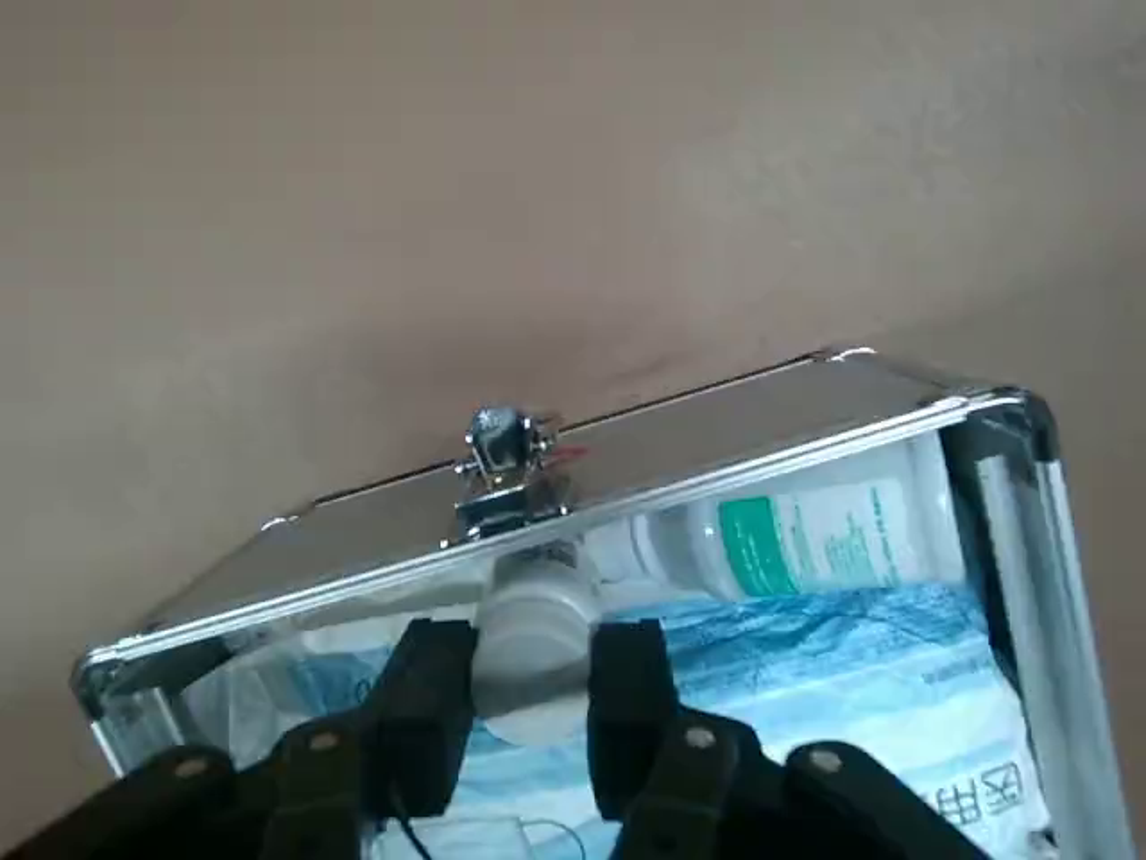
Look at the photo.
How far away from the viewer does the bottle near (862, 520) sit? 17 centimetres
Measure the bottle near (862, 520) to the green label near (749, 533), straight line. 3 centimetres
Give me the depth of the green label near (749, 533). 17 centimetres
